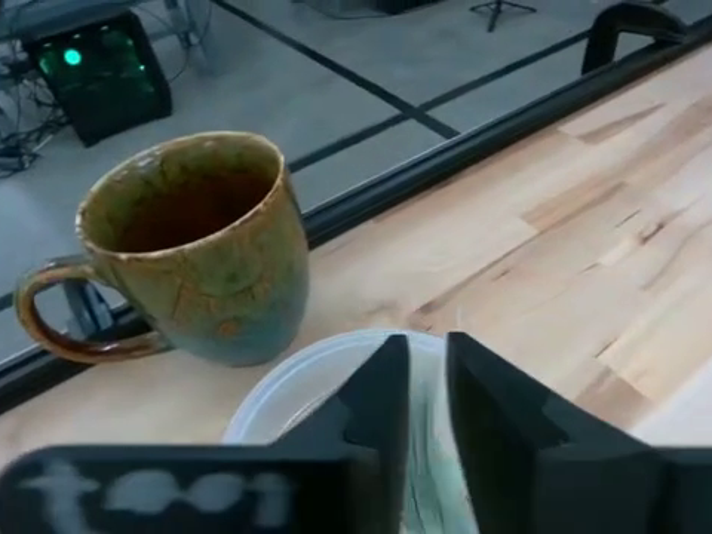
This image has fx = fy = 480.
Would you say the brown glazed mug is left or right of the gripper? Left.
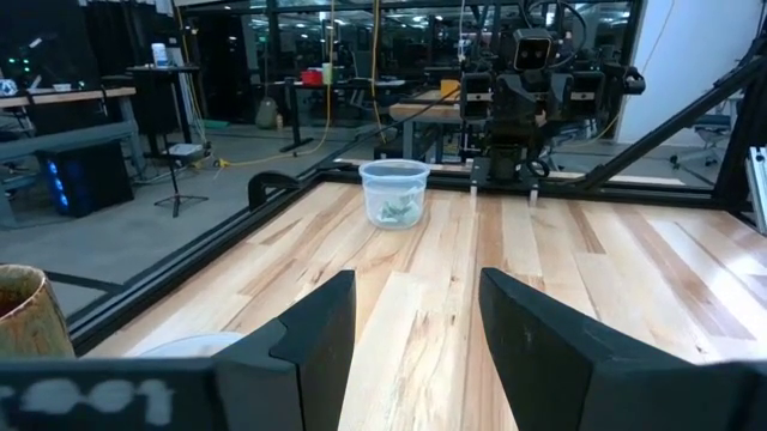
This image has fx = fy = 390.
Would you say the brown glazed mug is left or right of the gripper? Left.
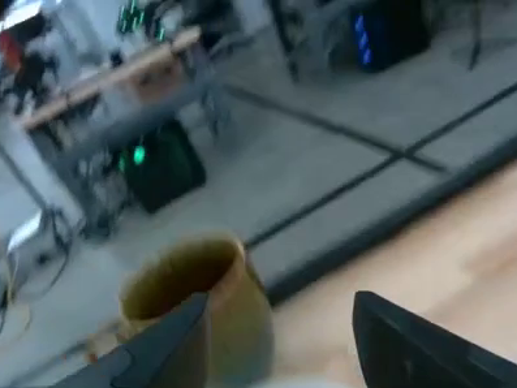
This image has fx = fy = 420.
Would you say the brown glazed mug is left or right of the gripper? Left.
